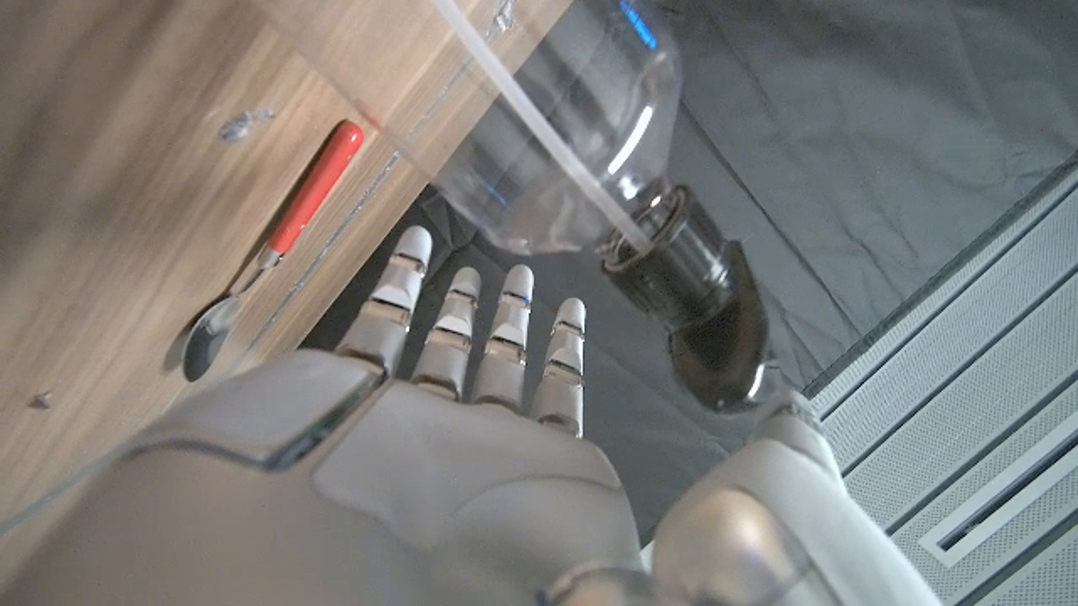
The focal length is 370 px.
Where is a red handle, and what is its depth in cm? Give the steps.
Pixel: (346, 140)
Edge pixels: (278, 253), (355, 125)
Size in pixels = √((355 − 278)² + (253 − 125)²) = 149 px
True size ≈ 8.6 cm
Distance from the camera = focal length × true size / size in pixels = 370 × 8.6 / 149 = 21.4 cm
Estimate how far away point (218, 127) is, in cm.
13.5
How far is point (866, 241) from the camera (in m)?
0.726
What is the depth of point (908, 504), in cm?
110.8
